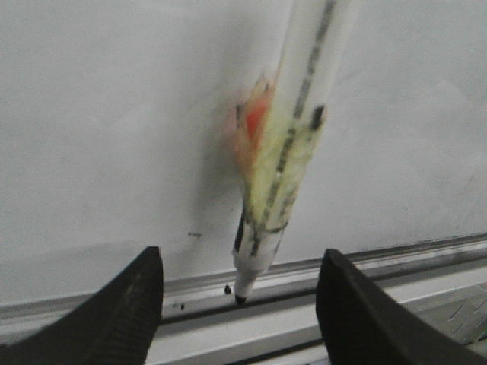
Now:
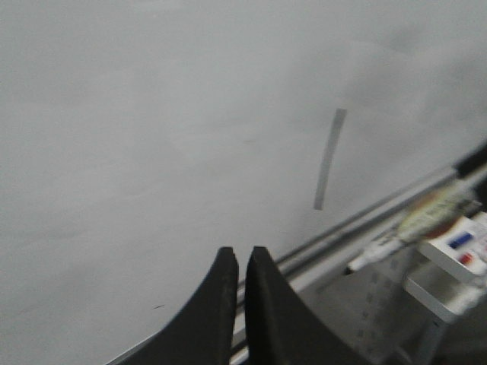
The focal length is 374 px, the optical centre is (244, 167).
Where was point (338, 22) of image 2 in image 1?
out of view
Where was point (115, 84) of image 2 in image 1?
out of view
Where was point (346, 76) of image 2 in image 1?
out of view
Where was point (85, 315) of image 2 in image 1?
[51, 182]
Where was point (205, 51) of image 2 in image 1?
out of view
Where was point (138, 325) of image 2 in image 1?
[135, 254]
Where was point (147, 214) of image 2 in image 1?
[256, 17]
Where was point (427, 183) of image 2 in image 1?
out of view
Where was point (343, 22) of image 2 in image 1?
out of view
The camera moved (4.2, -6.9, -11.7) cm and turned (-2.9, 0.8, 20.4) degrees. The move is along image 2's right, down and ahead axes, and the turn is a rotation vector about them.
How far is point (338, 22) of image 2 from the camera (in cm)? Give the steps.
In image 1: out of view, so can't triangulate
Depth by eye ≈ 23.1 cm
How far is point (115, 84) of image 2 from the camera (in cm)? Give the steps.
In image 1: out of view, so can't triangulate
Depth by eye ≈ 17.1 cm
